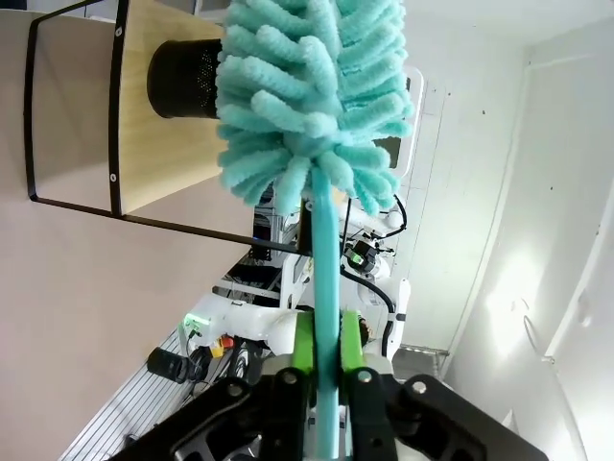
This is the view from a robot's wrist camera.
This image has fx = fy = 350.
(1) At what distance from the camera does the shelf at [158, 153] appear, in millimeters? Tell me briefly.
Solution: 324 mm or so.
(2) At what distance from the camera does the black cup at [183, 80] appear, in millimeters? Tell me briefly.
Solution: 269 mm or so.
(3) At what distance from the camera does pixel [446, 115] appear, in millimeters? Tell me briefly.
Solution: 3164 mm or so.
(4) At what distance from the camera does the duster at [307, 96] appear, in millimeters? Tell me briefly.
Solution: 115 mm or so.
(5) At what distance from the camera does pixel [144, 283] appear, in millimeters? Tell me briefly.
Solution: 592 mm or so.
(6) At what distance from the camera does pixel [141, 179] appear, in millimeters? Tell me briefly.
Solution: 304 mm or so.
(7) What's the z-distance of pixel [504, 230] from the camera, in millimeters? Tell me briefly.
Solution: Pixel [504, 230] sits about 3253 mm away.
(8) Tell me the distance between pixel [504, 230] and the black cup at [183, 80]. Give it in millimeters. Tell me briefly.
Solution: It comes to 3686 mm.
